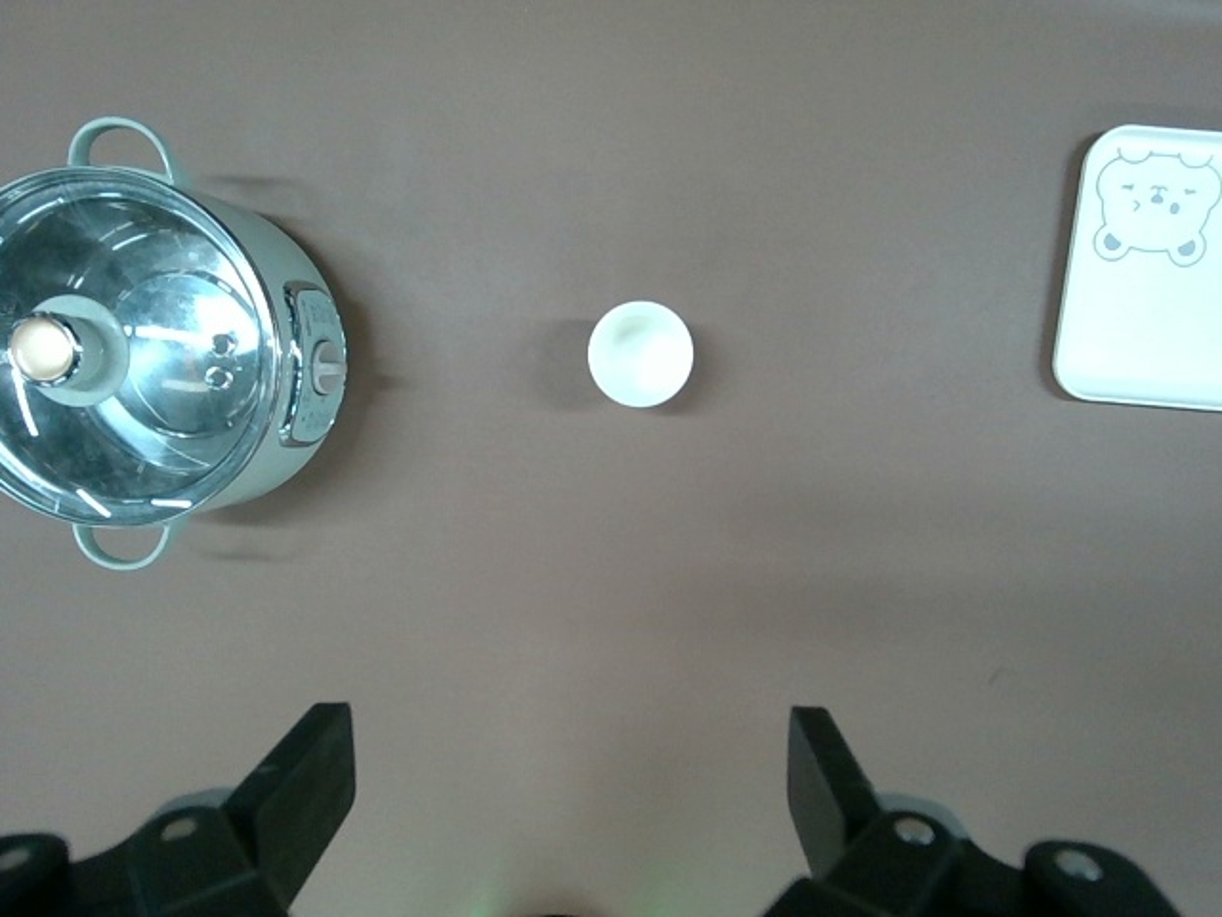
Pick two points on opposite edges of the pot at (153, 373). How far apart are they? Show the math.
Real span: about 25.4 cm
Opposite edges: (18, 502), (243, 209)
Span in the image = sqrt((243 - 18)^2 + (502 - 209)^2) = 369 px
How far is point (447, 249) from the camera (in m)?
0.62
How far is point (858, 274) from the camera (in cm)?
61.8
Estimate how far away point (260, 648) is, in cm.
66.0
